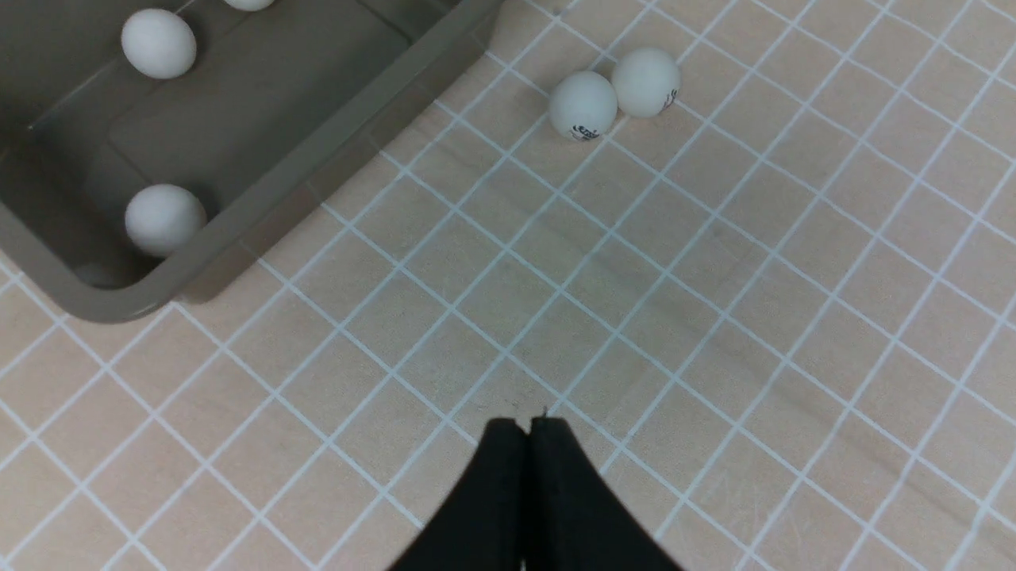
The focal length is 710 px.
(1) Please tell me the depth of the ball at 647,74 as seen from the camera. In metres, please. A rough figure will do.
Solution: Approximately 0.40 meters.
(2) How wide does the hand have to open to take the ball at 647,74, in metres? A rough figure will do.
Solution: 0.04 meters wide.
